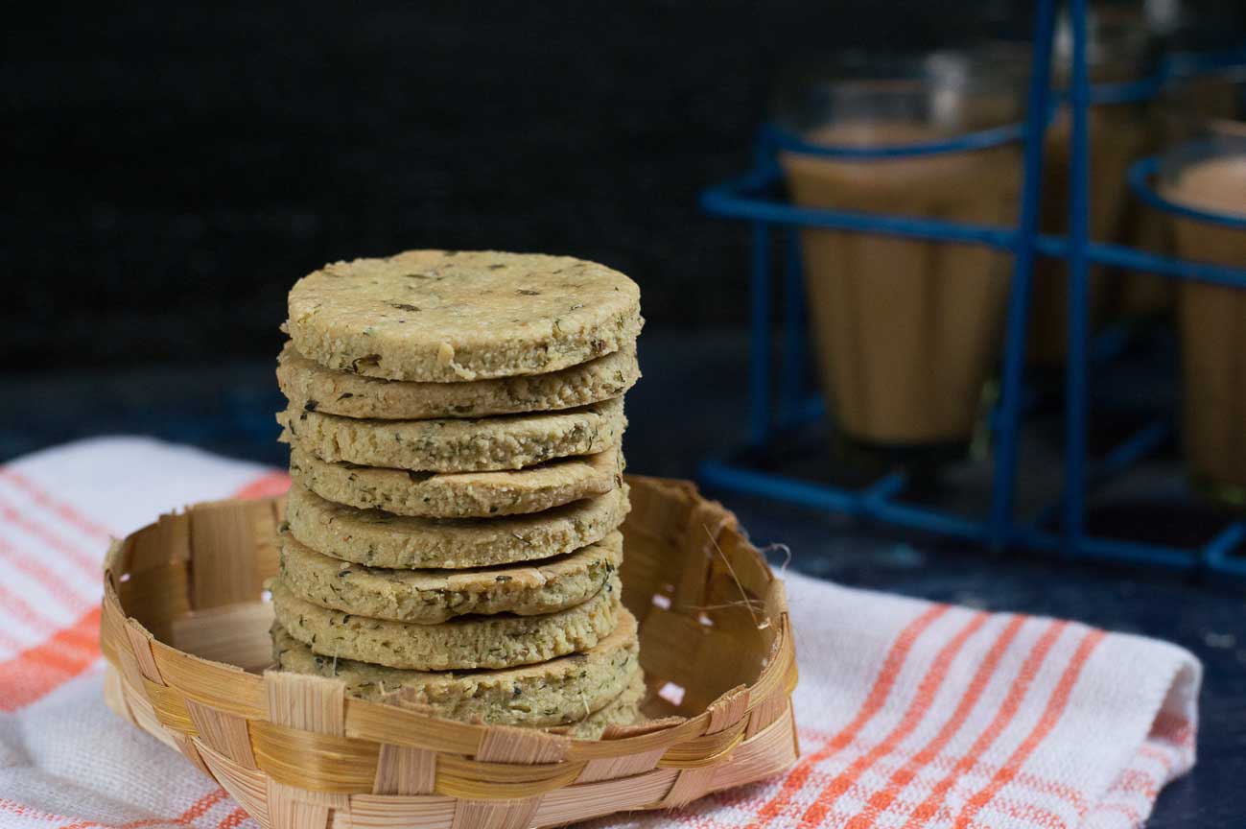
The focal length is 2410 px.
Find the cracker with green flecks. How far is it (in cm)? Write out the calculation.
Position in the image: (490, 688)
Edges: (278, 663), (632, 683)
Size in the image = sqrt((632 - 278)**2 + (683 - 663)**2) = 355 px
Actual size ~ 5.6 cm
Depth = focal length * actual size / size in the image = 2410 * 5.6 / 355 = 38.0 cm
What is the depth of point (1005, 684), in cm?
44.4
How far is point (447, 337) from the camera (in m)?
0.358
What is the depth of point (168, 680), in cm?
37.1
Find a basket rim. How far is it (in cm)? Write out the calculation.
Position in the image: (419, 720)
Edges: (105, 650), (787, 690)
Size in the image = sqrt((787 - 105)**2 + (690 - 650)**2) = 683 px
Actual size ~ 10.3 cm
Depth = focal length * actual size / size in the image = 2410 * 10.3 / 683 = 36.3 cm
